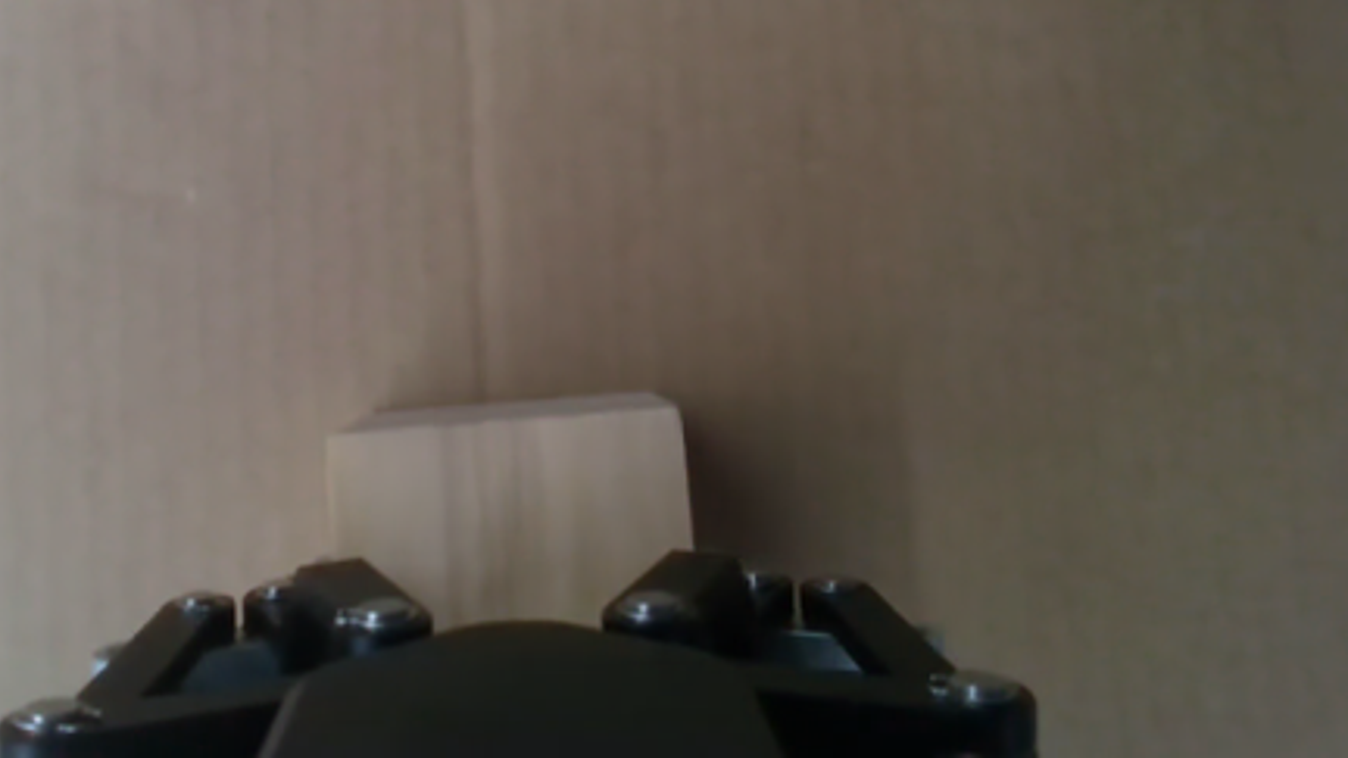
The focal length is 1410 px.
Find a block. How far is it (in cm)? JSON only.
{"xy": [510, 503], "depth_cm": 22.0}
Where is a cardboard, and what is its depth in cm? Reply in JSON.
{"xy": [1009, 182], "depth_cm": 29.2}
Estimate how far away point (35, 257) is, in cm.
29.1
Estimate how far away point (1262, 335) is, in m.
0.289
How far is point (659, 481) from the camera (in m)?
0.219
